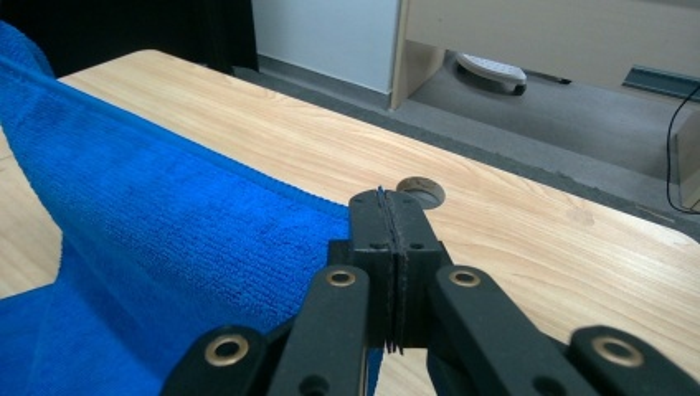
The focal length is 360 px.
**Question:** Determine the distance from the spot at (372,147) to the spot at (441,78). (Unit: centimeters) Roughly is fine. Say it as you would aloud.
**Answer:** one hundred sixty-five centimetres

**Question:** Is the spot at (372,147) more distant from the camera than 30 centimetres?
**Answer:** yes

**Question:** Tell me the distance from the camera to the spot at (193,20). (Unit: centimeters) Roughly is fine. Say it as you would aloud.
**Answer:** one hundred fifty-four centimetres

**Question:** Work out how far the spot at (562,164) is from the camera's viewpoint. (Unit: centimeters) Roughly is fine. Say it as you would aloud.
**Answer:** one hundred thirty-seven centimetres

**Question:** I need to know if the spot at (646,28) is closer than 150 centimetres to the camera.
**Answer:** yes

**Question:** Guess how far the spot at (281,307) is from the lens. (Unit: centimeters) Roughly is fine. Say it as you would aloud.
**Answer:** ten centimetres

